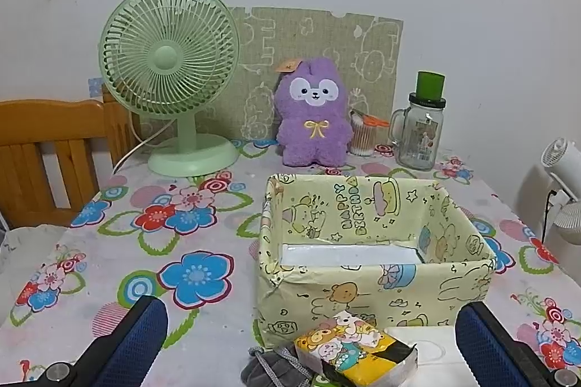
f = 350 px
Considering true physical size, which is larger: the colourful tissue pack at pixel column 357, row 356 or the purple plush?

purple plush

To reach the green desk fan, which way would the colourful tissue pack need to slide across the image, right or left?

left

Across the image, toward the yellow cartoon-print box at pixel column 307, row 209, which way does the white cloth at pixel column 25, row 249 need to go? Left or right?

right

Pretend the robot grabs the green desk fan and brings it to the purple plush. Does the gripper carry it left or right in the frame?

right

If the gripper picked up the green desk fan, would it bring it closer to the camera or farther from the camera to place it at the colourful tissue pack?

closer

Answer farther or closer: relative to the camera, which way must the white cloth at pixel column 25, row 249 move to reach the colourful tissue pack?

closer

What depth direction, closer to the camera or farther from it, takes the yellow cartoon-print box at pixel column 307, row 209 to the colourful tissue pack?

closer

On screen, is the green desk fan positioned down or up compared with the colourful tissue pack?

up

